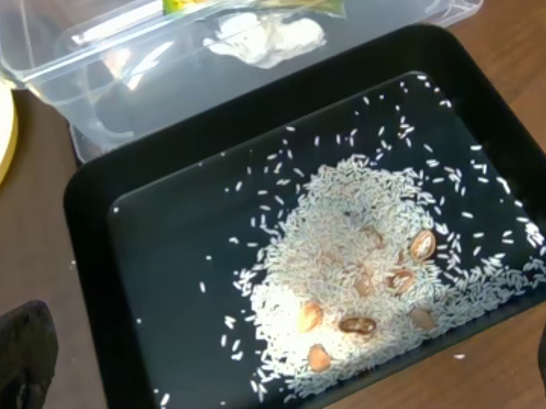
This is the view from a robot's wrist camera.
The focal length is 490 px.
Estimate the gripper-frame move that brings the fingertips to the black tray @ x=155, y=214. left by 9.2 cm; down by 9.3 cm; forward by 21.3 cm
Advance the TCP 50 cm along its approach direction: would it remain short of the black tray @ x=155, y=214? no
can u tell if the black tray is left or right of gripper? left
